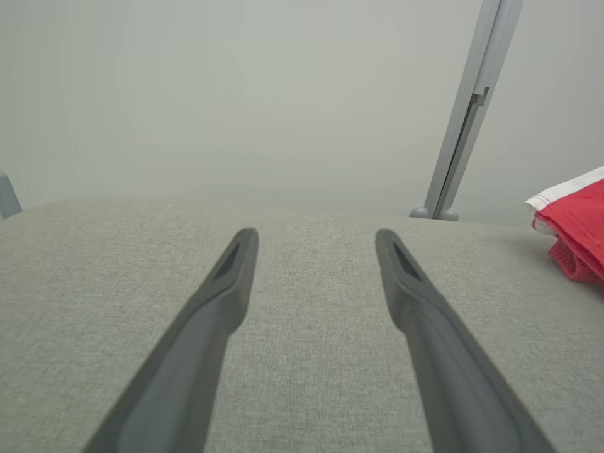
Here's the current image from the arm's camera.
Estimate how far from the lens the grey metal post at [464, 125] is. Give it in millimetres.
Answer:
605 mm
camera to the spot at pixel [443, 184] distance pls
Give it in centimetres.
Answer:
66.7 cm
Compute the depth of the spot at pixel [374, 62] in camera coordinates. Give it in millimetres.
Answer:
547 mm
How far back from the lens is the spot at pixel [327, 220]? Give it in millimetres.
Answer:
371 mm
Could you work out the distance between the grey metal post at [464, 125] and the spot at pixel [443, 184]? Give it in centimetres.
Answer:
13.1 cm
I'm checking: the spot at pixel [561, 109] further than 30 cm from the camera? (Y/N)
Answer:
Y
